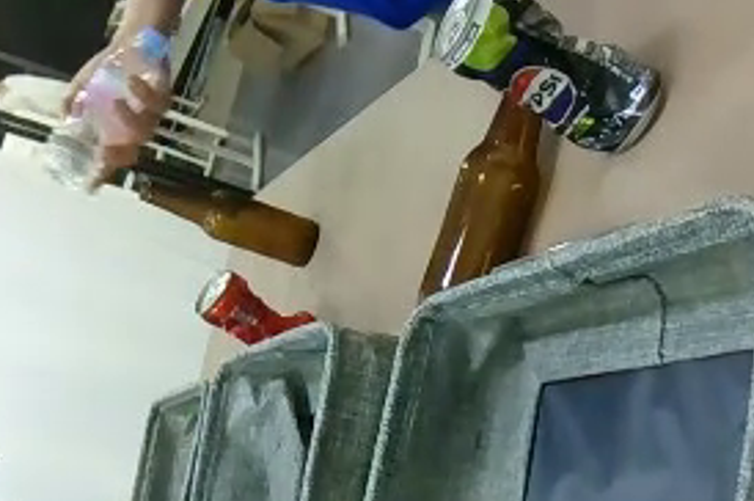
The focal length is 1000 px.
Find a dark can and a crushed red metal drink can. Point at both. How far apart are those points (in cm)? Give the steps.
Dark can: pixel (593, 94), depth ≈ 54.7 cm
Crushed red metal drink can: pixel (232, 306), depth ≈ 91.6 cm
Gap across the image ≈ 27.2 cm
Depth gap = 91.6 − 54.7 = 36.9 cm
Distance = √(gap across the image² + depth gap²) = √(27.2² + 36.9²) = 45.8 cm
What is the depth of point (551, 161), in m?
0.648
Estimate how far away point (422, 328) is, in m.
0.570
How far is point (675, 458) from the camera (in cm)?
45.0
